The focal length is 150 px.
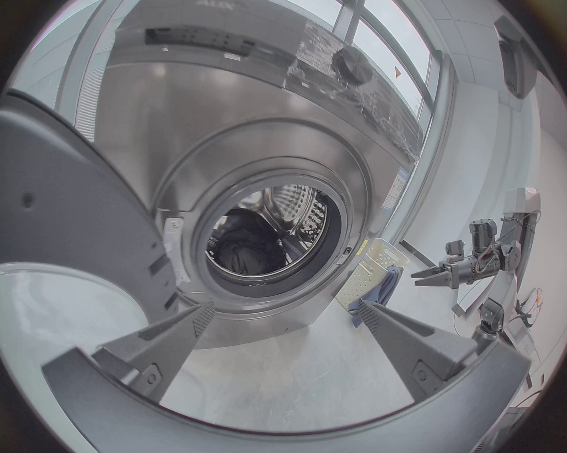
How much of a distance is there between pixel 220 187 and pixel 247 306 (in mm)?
303

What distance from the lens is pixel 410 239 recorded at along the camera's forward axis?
1.867 m

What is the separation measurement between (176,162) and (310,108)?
6.89 inches

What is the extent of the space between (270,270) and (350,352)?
552 mm

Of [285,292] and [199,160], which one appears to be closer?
[199,160]

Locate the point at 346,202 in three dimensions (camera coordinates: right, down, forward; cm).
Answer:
(12.3, -4.6, 28.6)

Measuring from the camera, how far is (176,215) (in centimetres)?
18.2

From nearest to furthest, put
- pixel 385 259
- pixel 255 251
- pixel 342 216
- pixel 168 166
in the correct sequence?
1. pixel 168 166
2. pixel 342 216
3. pixel 255 251
4. pixel 385 259

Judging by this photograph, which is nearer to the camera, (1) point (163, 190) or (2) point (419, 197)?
(1) point (163, 190)

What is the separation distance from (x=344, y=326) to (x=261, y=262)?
0.565m

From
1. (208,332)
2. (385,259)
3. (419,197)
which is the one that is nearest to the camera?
(208,332)

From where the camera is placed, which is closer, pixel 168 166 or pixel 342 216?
pixel 168 166

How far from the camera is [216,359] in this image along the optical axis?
1.319ft

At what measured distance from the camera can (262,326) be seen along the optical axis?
1.446 feet

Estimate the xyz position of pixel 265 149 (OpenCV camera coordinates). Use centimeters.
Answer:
(-2.4, -9.7, 18.3)

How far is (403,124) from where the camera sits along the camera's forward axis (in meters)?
0.222

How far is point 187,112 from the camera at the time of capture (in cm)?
12.0

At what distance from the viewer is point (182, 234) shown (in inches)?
7.76

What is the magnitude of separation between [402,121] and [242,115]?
30.3 cm

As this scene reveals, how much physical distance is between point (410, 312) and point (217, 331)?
50.03 inches

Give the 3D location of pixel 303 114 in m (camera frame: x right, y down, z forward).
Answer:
(0.025, -0.139, 0.166)

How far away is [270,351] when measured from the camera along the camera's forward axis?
49.0 centimetres

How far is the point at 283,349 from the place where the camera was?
511 millimetres
